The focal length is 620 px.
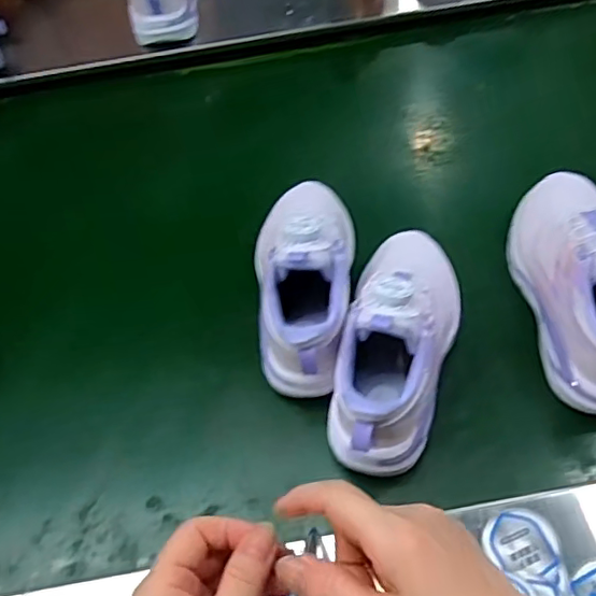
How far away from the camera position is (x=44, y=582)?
0.445 meters

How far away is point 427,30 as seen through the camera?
0.726m

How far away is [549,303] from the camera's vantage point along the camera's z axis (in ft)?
1.580

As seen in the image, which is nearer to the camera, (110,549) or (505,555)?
(505,555)

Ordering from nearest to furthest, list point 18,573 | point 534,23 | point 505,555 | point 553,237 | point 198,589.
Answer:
point 198,589
point 505,555
point 18,573
point 553,237
point 534,23

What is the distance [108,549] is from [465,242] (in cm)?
54.2

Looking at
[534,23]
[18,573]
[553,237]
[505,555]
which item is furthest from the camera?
[534,23]

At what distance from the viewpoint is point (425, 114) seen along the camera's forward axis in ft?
2.443

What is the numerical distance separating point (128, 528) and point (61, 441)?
95 millimetres

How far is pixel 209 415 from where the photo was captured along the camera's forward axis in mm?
507

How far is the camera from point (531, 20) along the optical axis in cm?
73.0

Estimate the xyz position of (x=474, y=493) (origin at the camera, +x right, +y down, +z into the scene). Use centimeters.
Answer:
(13.3, 14.7, 46.2)

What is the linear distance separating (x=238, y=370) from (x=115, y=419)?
108mm

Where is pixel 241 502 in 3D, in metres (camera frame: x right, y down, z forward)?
(-0.042, 0.153, 0.461)

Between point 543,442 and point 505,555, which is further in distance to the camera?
point 543,442

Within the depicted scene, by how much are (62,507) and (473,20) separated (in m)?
0.674

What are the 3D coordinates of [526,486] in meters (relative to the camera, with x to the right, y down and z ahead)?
(0.171, 0.141, 0.458)

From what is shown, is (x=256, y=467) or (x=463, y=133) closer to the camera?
(x=256, y=467)

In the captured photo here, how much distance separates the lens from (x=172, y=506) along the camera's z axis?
46.4cm

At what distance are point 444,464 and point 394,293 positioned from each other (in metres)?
0.142

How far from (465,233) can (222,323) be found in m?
0.361

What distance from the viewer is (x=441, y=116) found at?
751 millimetres

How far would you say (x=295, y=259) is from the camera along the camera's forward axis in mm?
442
